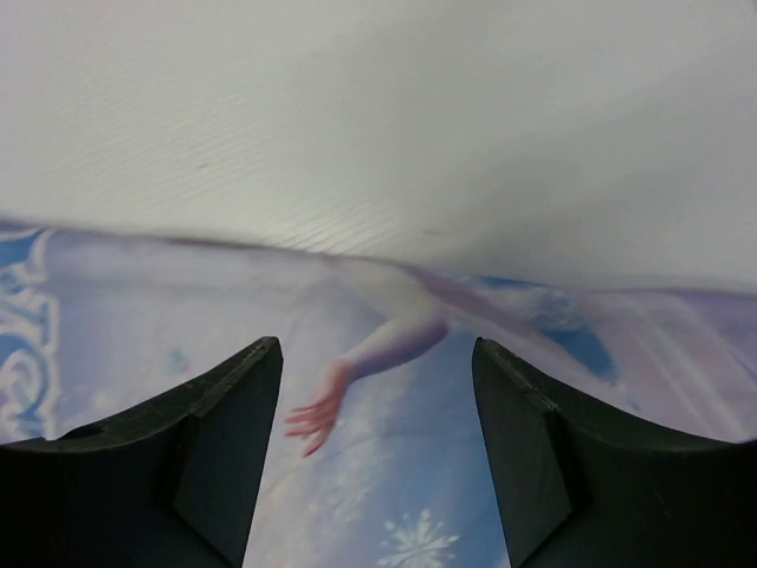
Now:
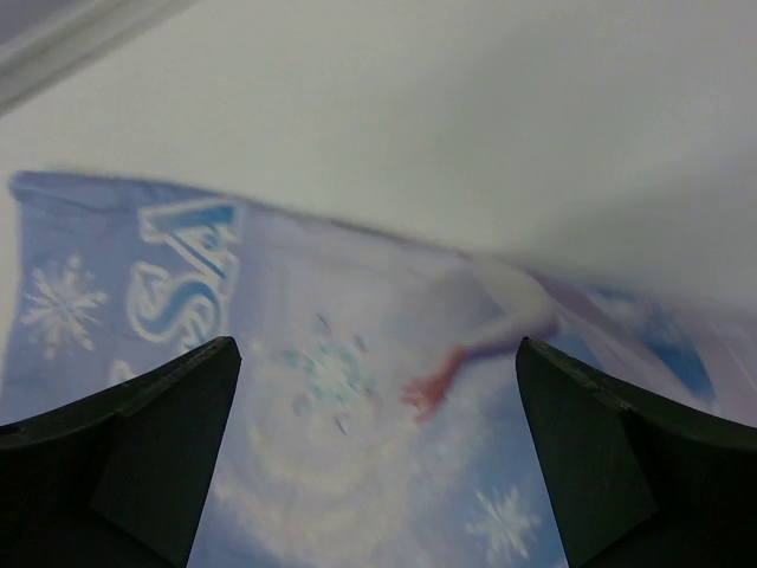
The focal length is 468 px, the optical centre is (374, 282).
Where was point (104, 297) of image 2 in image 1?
out of view
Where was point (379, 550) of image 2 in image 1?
out of view
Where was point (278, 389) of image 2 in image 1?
hidden
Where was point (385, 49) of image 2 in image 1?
out of view
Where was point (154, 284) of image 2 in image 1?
out of view
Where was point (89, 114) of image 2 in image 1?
out of view
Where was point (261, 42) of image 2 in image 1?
out of view
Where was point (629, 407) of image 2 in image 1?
on the gripper
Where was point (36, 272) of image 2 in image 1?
out of view
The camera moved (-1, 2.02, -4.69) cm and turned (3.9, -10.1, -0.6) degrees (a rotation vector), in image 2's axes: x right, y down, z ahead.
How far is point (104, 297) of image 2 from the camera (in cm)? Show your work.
Same point in image 1: out of view, so can't triangulate
Depth by eye ≈ 32.4 cm
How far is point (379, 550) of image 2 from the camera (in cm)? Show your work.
Same point in image 1: out of view, so can't triangulate
Depth by eye ≈ 28.2 cm
